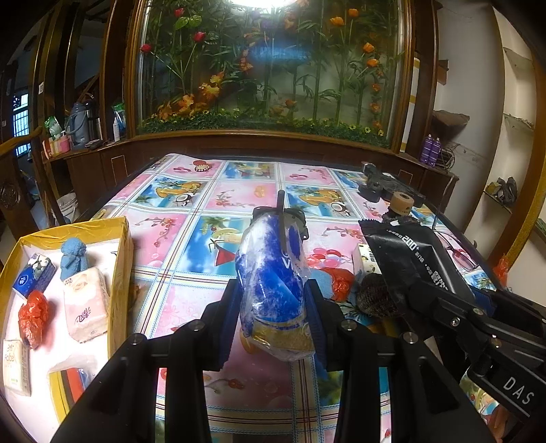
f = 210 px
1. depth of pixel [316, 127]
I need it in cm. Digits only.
119.5
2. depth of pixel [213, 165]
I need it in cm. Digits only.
54.2
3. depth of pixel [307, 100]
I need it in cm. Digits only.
112.7
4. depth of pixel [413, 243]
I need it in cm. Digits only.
10.9
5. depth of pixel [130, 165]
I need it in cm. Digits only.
116.2
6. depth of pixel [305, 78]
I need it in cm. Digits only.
104.3
